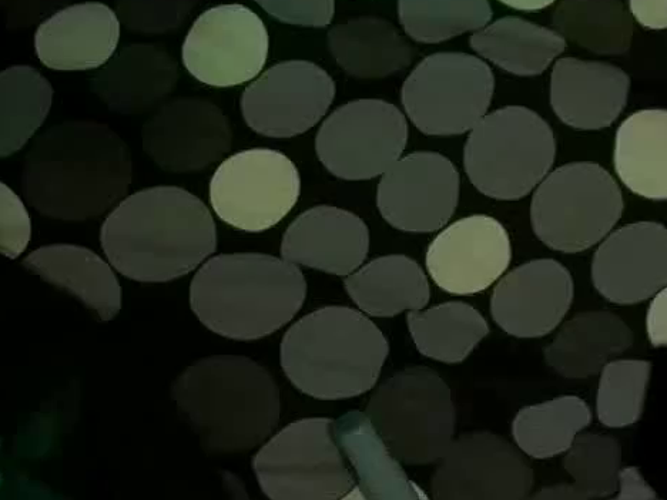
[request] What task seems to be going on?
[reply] Unclear, perhaps handling patterned fabric
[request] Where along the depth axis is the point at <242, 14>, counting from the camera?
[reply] It's roughly 55.5cm from the lens.
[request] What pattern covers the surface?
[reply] Spots
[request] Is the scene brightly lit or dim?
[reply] The scene is dimly lit.
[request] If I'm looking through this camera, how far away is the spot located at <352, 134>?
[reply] The depth is 53.8cm.
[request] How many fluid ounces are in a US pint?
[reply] 16 fluid ounces
